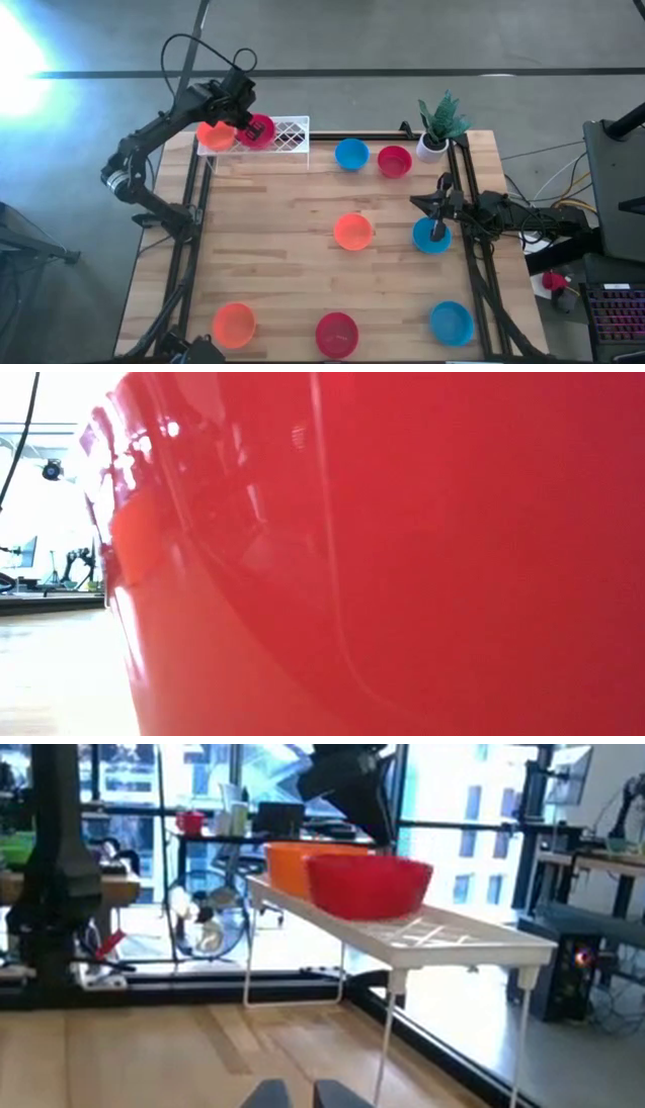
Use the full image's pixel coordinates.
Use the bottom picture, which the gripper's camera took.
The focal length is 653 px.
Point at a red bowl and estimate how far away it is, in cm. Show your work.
Location: (372, 884)
Opposite edges: (306, 887), (428, 887)
Size in pixels = 428 - 306 = 122 px
True size ≈ 10.8 cm
Depth = focal length * true size / size in pixels = 653 * 10.8 / 122 = 57.8 cm
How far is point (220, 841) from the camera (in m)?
3.633
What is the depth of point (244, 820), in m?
3.730
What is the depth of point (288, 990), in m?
0.817
